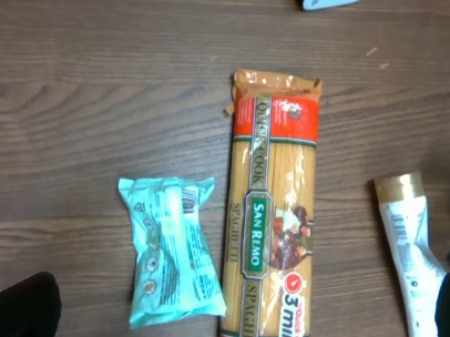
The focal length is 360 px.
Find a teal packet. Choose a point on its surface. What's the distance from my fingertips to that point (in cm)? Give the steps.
Where the fingertips would meet: at (238, 294), depth ≈ 9.5 cm
Teal packet: at (177, 294), depth ≈ 30.5 cm
Forward = object depth - fingertip depth = 30.5 - 9.5 = 21.0 cm
Right of the fingertips ≈ -5.3 cm
Down from the fingertips ≈ 7.5 cm
Straight-line distance = sqrt(forward^2 + right^2 + down^2) = sqrt(21.0^2 + (-5.3)^2 + 7.5^2) = 22.9 cm
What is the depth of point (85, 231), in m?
0.322
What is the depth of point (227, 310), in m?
0.323
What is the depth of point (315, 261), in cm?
37.4
